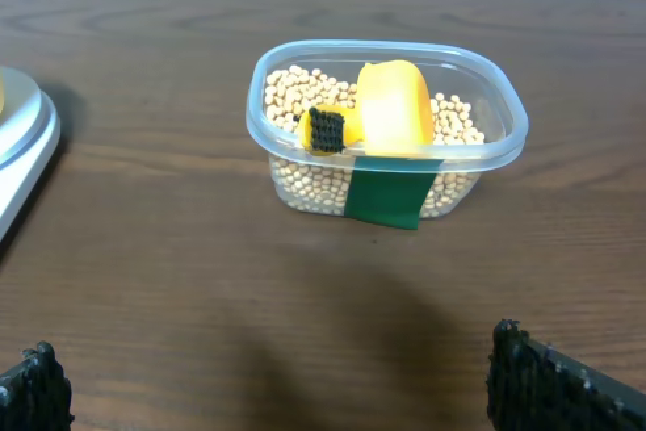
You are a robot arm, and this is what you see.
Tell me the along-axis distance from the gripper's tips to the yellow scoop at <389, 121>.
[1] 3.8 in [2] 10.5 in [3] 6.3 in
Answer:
[3]
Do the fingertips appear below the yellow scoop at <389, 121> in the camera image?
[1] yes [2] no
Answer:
[1]
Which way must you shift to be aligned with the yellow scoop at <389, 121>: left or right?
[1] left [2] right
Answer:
[2]
